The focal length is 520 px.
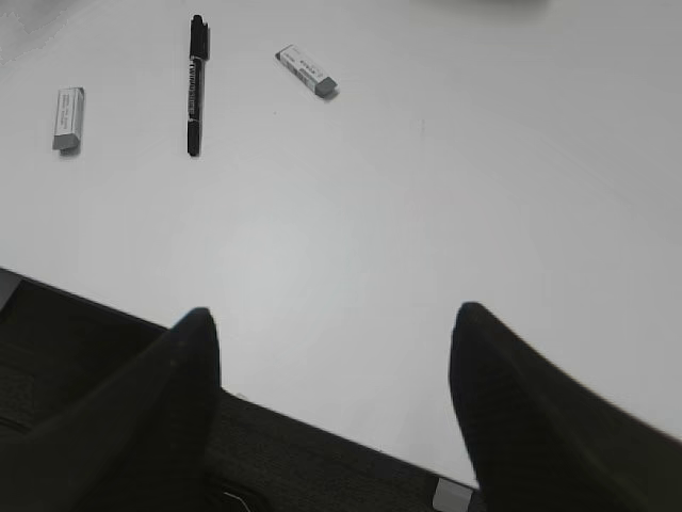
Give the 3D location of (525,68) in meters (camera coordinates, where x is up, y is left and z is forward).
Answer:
(0.139, -0.152, 0.437)

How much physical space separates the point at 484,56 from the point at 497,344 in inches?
15.59

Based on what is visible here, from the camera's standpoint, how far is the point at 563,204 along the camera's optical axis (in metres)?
0.382

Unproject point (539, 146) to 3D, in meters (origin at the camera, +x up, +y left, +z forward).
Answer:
(0.069, -0.151, 0.404)

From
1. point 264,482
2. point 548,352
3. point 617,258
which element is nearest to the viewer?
point 548,352

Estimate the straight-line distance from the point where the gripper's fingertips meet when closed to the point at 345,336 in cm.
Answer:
22.0

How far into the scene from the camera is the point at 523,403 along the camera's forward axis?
3.27 inches

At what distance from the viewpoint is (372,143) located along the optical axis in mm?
404

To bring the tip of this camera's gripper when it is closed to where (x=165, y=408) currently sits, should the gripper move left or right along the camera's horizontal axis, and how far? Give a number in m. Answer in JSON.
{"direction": "left", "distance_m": 0.028}

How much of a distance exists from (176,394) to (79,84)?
1.347ft

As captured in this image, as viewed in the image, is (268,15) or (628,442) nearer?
(628,442)

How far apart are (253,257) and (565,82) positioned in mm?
290

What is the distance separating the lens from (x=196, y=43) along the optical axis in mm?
435

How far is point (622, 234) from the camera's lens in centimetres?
37.2

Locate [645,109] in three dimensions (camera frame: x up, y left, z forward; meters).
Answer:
(0.101, -0.240, 0.420)

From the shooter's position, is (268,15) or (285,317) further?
(268,15)

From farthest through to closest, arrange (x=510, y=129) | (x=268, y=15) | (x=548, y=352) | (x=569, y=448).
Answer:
(x=268, y=15), (x=510, y=129), (x=548, y=352), (x=569, y=448)

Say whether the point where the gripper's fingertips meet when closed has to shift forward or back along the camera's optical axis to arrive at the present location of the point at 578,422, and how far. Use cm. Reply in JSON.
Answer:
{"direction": "back", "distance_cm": 4.7}

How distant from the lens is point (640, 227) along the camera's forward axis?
37.4 centimetres

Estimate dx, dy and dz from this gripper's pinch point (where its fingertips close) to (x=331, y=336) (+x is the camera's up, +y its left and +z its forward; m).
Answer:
(-0.039, 0.006, 0.217)

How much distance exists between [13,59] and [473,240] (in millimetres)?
402

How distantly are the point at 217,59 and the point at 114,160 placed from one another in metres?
0.121

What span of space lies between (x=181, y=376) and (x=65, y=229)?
324 millimetres

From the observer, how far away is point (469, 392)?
10.8cm

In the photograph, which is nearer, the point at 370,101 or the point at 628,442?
the point at 628,442

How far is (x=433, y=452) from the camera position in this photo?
0.309 m

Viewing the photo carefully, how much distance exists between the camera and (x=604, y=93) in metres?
0.427
